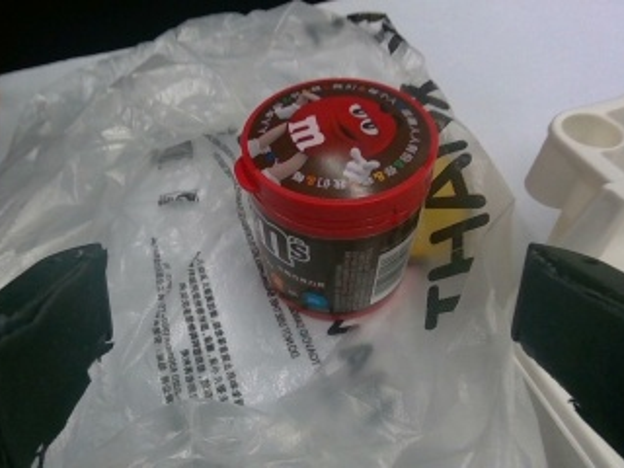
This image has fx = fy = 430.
[INFO] the point at x=78, y=338 camera distance: 67mm
[INFO] true distance the point at x=496, y=410 to the point at x=525, y=332: 42mm
[INFO] depth to the point at x=264, y=363: 167mm
[INFO] the point at x=496, y=410/the point at x=188, y=256 farther from lens: the point at x=188, y=256
[INFO] camera range to the point at x=268, y=190: 129mm
[INFO] spatial distance the point at x=78, y=338 to the point at x=268, y=190: 74mm
[INFO] depth to the point at x=135, y=355: 165mm
[INFO] the point at x=525, y=332 depth estimate: 89mm
